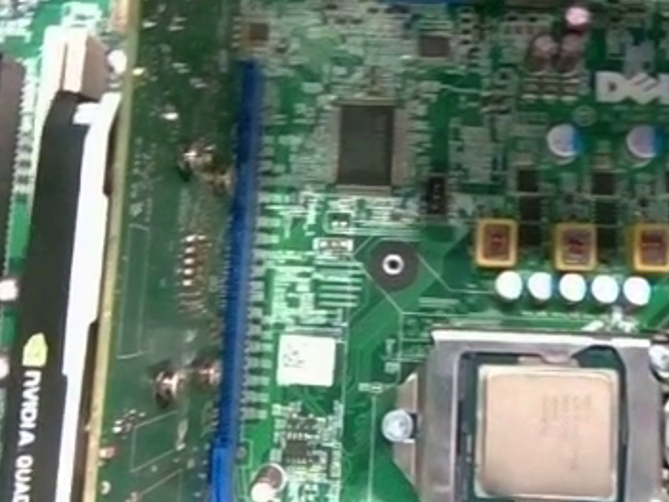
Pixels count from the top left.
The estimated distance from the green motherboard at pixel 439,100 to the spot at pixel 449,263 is 4 cm.
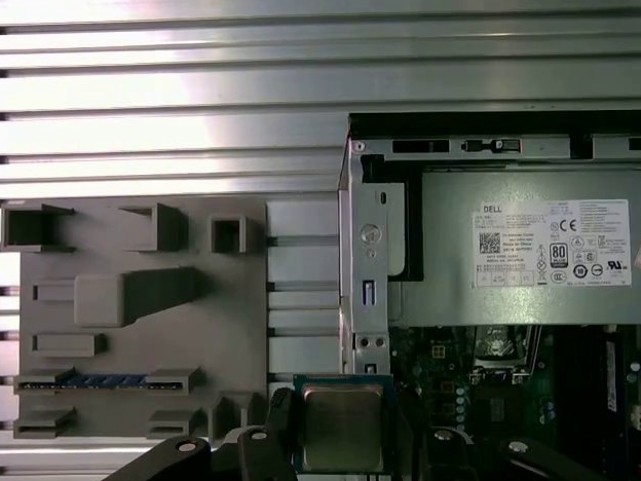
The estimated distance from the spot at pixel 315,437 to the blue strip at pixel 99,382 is 27 cm.
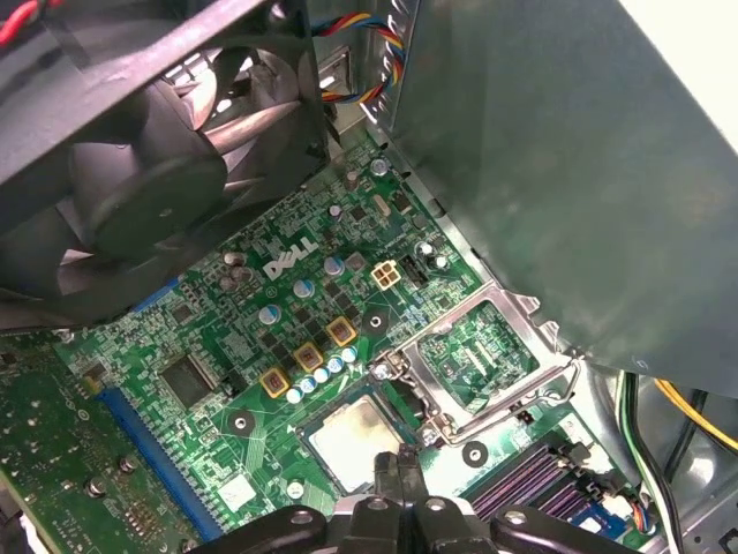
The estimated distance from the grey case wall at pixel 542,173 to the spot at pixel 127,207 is 10 cm.
